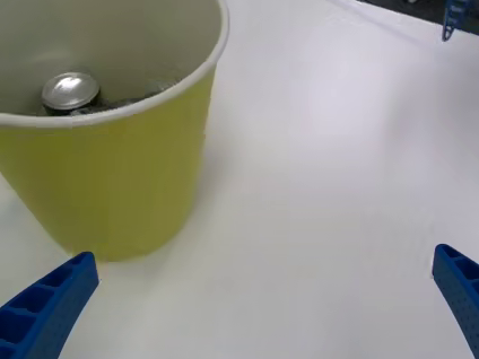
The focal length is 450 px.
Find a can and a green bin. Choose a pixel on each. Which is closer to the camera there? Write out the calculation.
Can: pixel (70, 92), depth ≈ 40.9 cm
Green bin: pixel (113, 168), depth ≈ 28.9 cm
Compare the depths: 28.9 < 40.9
Closer to the camera: green bin
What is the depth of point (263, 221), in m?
0.473
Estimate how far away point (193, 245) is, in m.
0.445
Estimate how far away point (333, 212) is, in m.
0.491
